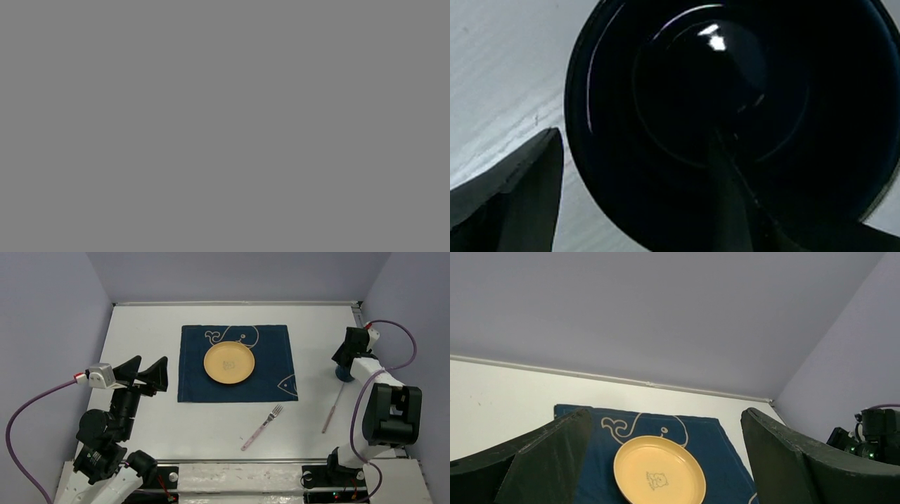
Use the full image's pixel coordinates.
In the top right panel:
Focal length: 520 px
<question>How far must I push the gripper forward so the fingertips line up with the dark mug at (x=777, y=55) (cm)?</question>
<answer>2.8</answer>
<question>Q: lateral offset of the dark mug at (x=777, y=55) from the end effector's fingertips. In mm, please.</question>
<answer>right by 46</answer>
